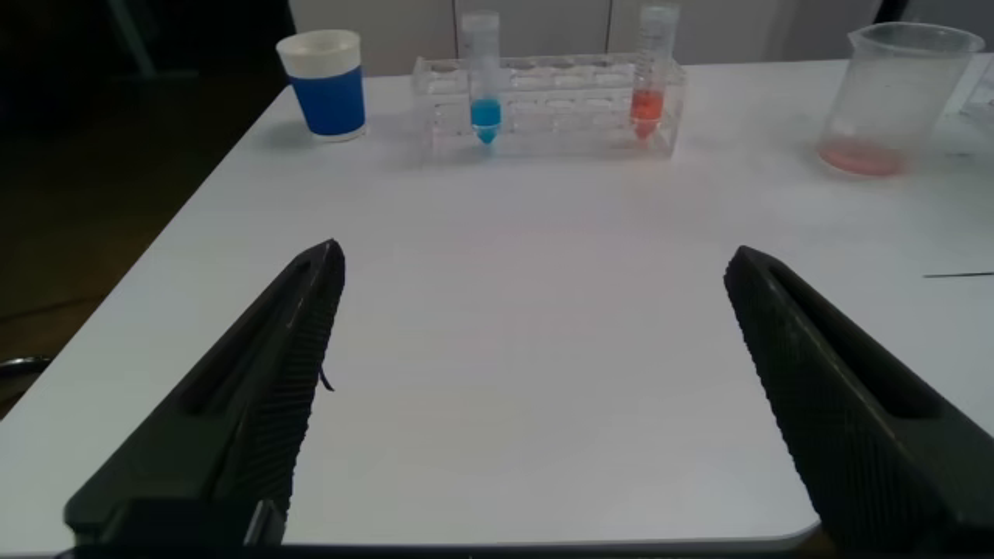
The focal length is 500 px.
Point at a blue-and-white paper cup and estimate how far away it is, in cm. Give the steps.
Position in the image: (319, 53)
Edges: (317, 32), (324, 138)
Apparent span = √((324 − 317)² + (138 − 32)²) = 106 px
Actual span ≈ 10.4 cm
Distance from the camera = focal length × actual span ÷ apparent span = 500 × 10.4 ÷ 106 = 49.1 cm
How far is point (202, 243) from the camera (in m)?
0.391
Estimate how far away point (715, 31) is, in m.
1.110
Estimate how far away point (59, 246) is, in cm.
173.9
